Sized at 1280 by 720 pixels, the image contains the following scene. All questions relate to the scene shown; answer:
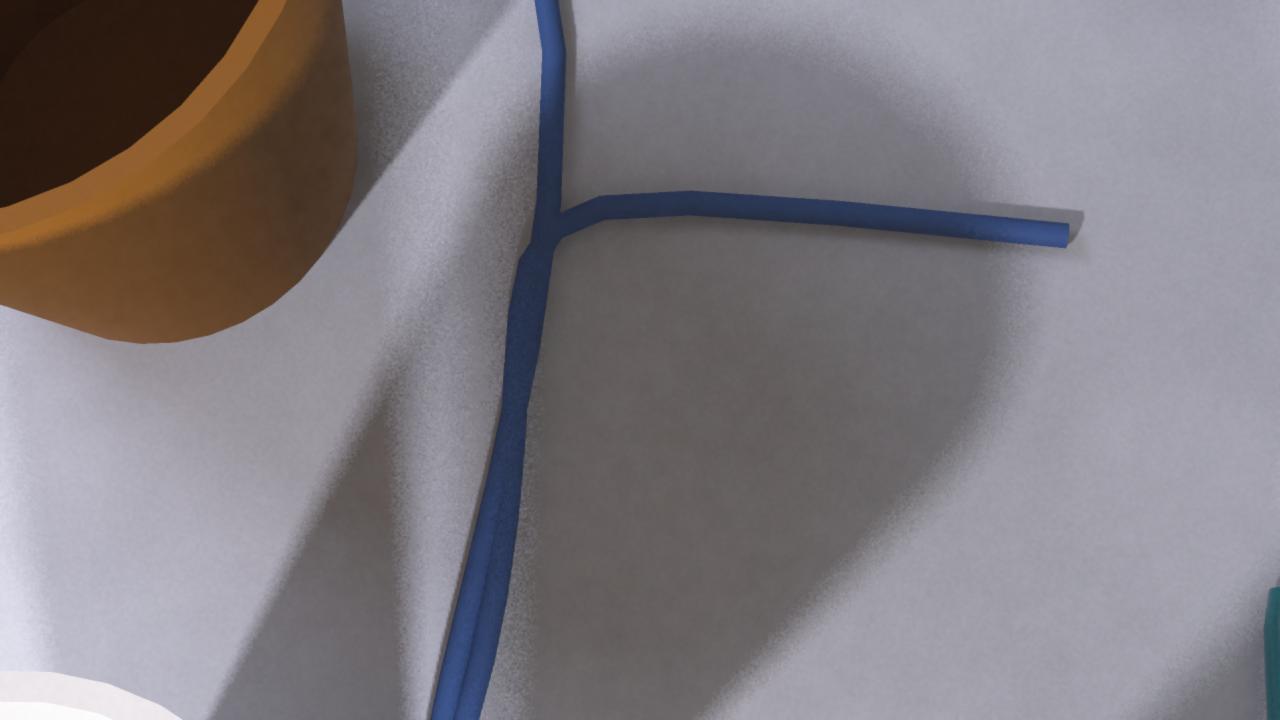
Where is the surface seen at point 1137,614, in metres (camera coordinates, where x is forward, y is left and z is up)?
(0.296, -0.075, -0.038)

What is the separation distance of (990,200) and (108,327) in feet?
0.450

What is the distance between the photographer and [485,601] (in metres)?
0.297

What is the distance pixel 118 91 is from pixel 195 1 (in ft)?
0.064

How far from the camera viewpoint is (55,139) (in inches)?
12.52

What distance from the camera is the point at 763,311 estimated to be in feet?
1.016

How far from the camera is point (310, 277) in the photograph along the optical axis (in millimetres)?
315

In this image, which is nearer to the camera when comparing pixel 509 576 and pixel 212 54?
pixel 509 576

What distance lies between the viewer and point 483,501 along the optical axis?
0.301 metres

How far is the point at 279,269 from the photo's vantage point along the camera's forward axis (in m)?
0.299

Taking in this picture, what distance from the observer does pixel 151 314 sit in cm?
28.4

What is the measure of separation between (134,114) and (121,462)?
0.057m

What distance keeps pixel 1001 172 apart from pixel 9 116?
160 mm

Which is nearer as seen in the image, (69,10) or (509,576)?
(509,576)

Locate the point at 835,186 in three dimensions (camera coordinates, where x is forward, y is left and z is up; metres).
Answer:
(0.314, -0.031, 0.028)

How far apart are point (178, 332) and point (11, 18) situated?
0.195 feet

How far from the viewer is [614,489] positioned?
0.304 meters

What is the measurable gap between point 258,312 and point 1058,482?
12.8 centimetres

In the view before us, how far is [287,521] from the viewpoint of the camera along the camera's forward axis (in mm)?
305

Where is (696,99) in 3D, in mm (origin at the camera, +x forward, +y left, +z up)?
(319, -9, 42)
